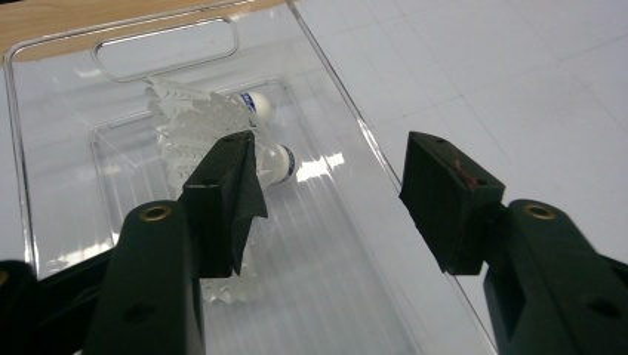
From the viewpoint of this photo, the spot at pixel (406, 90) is 27.5 cm away.
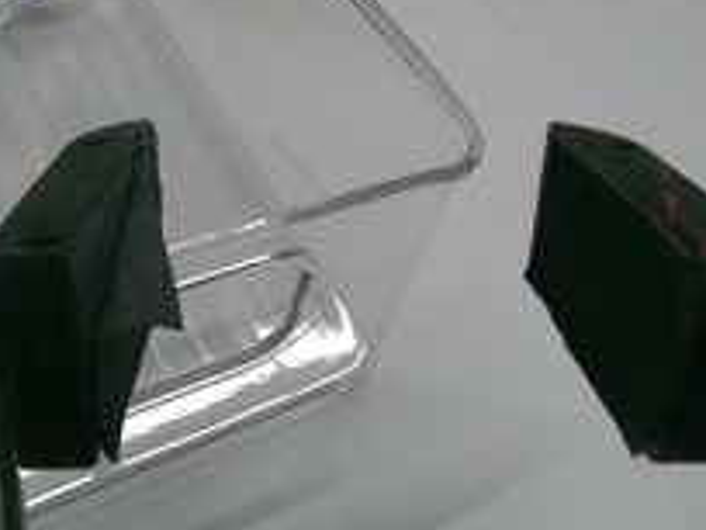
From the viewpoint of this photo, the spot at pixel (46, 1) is 23.9 cm away.
